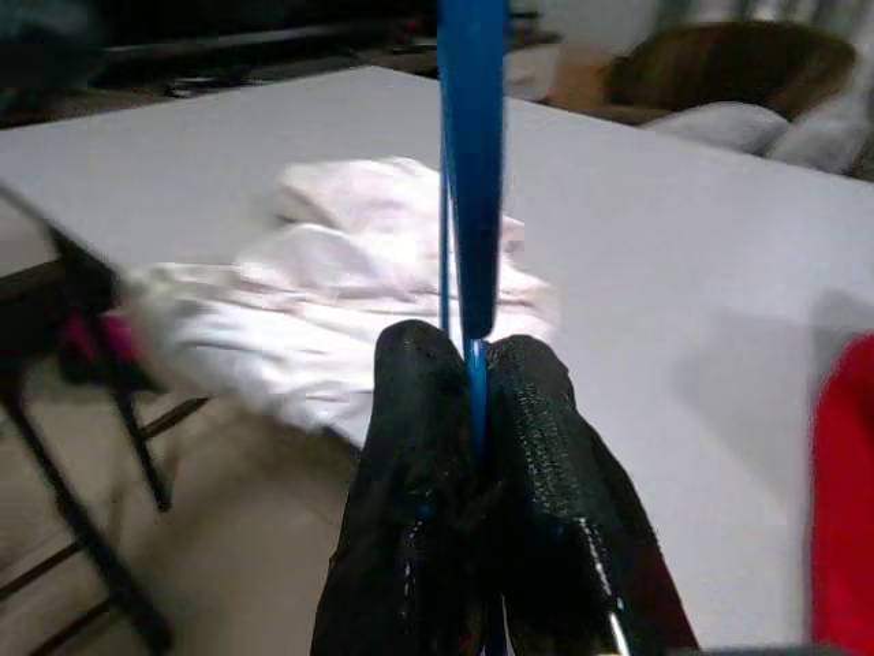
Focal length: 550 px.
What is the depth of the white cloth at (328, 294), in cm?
34.7
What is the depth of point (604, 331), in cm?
38.2
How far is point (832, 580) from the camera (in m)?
0.226
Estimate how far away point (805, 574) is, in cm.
24.1
